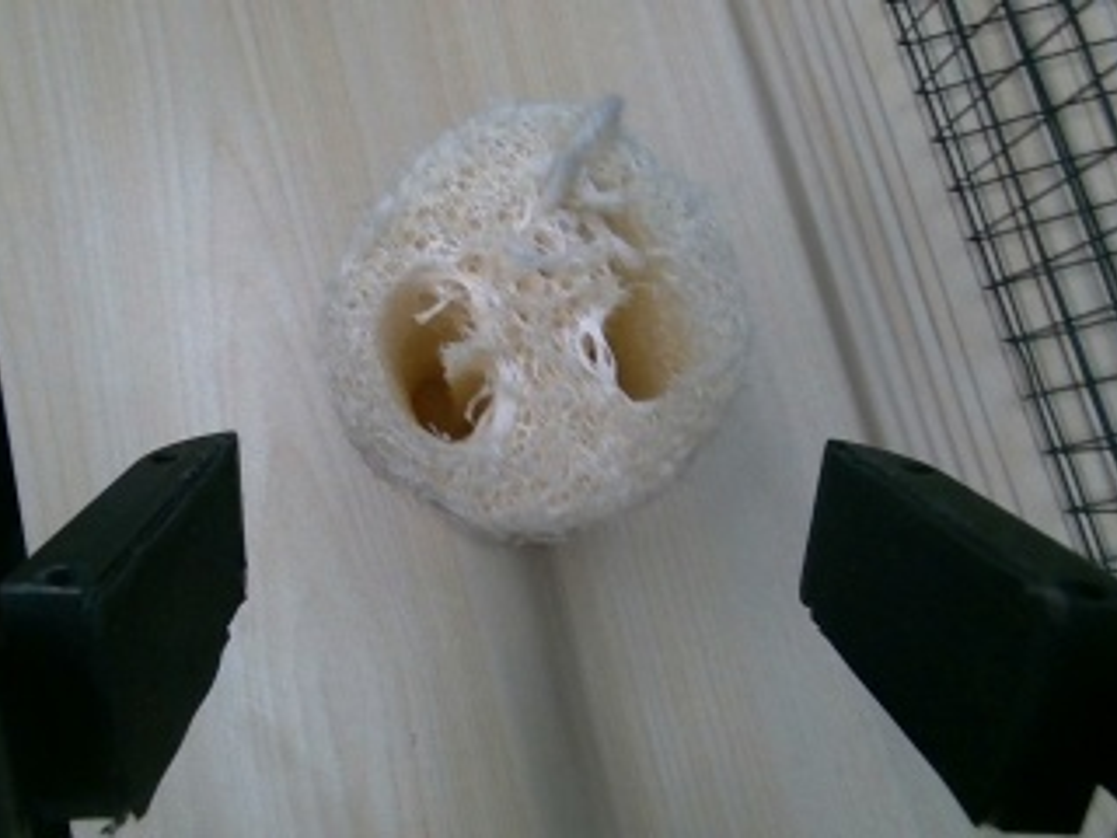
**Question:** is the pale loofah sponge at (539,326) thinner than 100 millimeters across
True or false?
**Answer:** true

